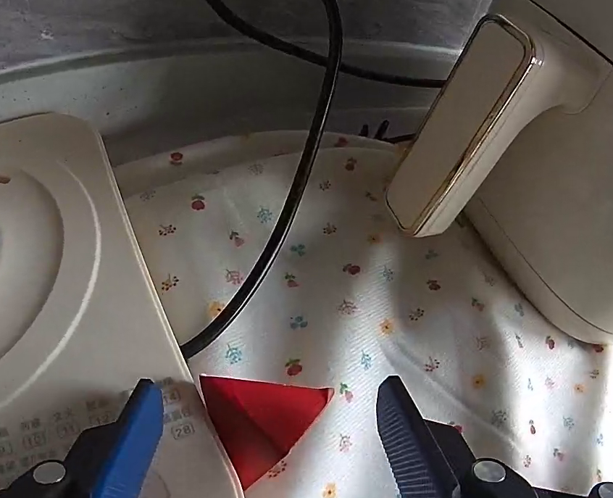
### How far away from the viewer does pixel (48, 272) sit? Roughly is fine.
140mm.

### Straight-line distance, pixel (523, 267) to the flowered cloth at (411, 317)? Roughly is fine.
72mm.

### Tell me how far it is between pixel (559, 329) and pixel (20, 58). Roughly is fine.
322mm.

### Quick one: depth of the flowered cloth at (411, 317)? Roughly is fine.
201mm.

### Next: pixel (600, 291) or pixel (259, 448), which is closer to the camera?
Pixel (259, 448).

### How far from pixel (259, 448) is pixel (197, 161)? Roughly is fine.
148mm.

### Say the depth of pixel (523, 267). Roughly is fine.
217mm.

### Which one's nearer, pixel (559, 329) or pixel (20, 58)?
Pixel (20, 58).

